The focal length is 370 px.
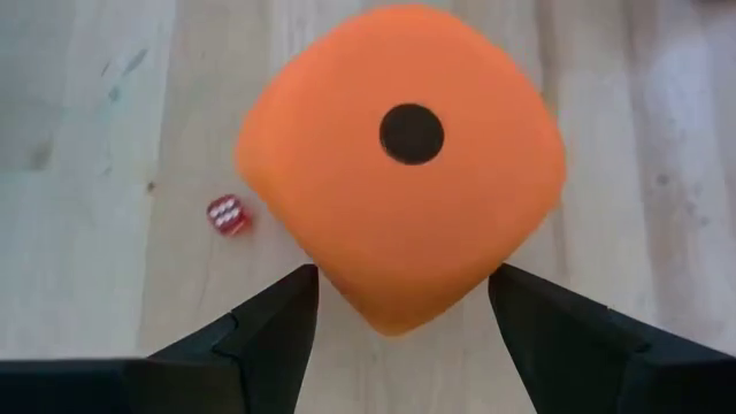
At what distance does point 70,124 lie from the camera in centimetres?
16.7

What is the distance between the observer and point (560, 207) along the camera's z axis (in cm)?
17.8

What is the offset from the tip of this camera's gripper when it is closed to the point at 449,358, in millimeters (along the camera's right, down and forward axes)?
(24, 45, 52)

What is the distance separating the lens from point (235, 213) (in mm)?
162

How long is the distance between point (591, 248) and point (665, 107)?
0.291ft

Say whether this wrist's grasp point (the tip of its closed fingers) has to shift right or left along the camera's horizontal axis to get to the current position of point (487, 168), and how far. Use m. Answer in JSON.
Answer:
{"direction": "right", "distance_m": 0.020}

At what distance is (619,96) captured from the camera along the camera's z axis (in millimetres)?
191

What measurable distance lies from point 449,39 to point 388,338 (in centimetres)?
11.9

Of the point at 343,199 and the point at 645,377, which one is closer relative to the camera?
the point at 645,377

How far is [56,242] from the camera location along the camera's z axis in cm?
15.8

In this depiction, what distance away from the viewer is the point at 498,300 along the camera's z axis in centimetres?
10.2

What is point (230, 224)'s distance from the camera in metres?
0.162

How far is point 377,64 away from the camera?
0.326 ft

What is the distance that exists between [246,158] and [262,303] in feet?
0.134

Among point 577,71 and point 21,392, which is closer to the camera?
point 21,392

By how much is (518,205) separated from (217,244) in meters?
0.125

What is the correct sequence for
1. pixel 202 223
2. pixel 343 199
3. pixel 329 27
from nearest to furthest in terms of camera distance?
pixel 343 199 → pixel 202 223 → pixel 329 27

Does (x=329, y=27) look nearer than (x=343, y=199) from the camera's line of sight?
No

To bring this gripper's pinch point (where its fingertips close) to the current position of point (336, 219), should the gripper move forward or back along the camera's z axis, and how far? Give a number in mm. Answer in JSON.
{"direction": "back", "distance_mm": 19}

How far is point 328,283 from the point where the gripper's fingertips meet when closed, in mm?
63

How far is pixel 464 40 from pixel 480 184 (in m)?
0.043

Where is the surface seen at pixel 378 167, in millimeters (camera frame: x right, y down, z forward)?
(2, -11, 93)

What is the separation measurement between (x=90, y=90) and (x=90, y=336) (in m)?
0.110

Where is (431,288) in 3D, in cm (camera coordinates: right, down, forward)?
(1.5, 1.9, 9.2)

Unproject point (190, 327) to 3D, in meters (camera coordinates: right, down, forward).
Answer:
(-0.076, 0.049, 0.156)

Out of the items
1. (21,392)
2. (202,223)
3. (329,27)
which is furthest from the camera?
(329,27)

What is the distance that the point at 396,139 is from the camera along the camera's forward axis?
0.096m
